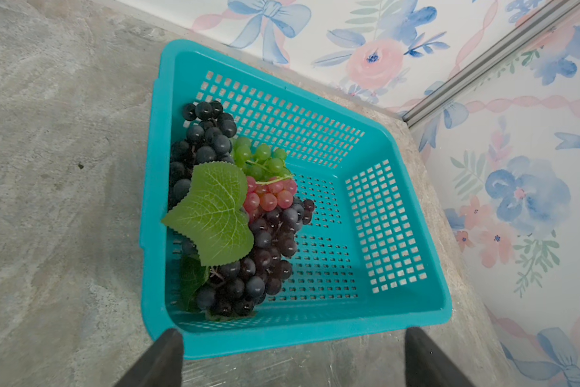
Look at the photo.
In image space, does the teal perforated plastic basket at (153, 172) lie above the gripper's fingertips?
Yep.
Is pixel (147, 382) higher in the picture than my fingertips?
Nope.
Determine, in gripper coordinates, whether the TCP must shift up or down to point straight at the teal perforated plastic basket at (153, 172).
In gripper coordinates, the vertical direction toward the teal perforated plastic basket at (153, 172) is down.
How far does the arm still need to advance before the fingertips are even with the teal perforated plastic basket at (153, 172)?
The teal perforated plastic basket at (153, 172) is 5.5 in ahead.
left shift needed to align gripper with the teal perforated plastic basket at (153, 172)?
Yep.
